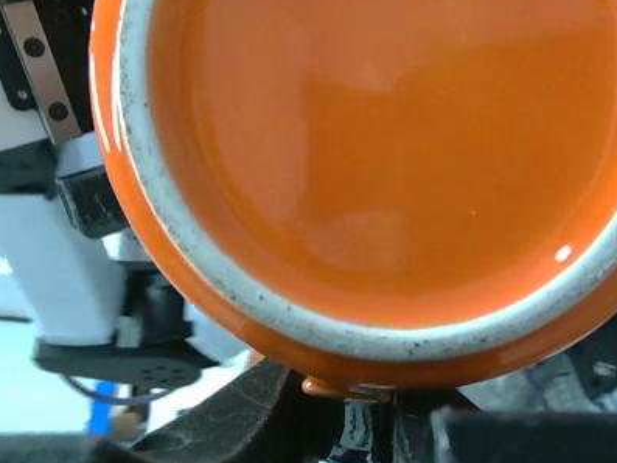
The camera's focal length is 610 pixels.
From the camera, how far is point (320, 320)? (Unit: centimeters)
8.7
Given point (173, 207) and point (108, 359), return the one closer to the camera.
point (173, 207)
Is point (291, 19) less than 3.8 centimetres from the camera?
No.
